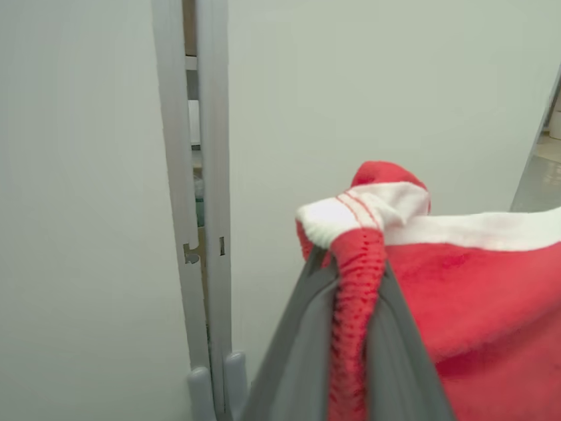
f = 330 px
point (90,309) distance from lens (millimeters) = 494
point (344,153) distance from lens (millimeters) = 580
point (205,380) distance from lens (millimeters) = 649
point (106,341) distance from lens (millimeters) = 524
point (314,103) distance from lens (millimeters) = 514
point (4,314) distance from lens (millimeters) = 447
